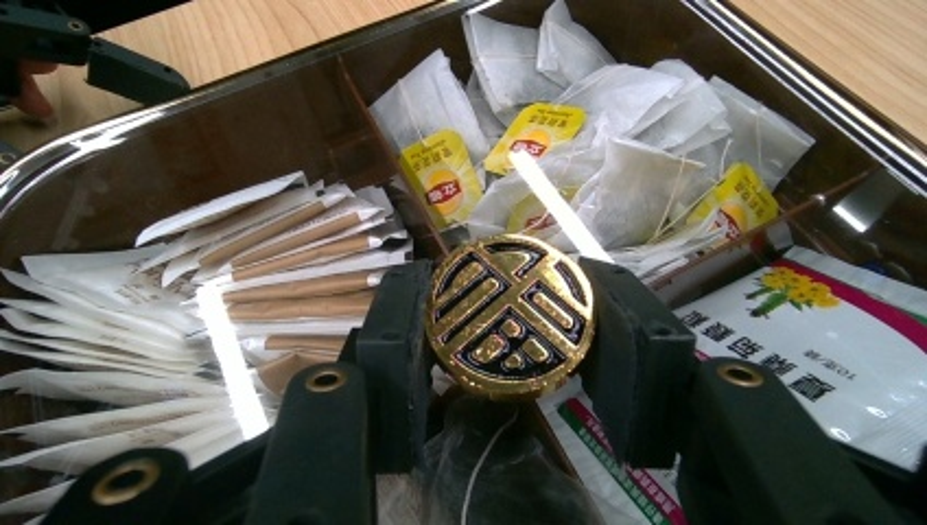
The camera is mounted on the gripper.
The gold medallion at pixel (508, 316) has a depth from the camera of 84 millimeters.
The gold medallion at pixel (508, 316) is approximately 29 millimeters in width.
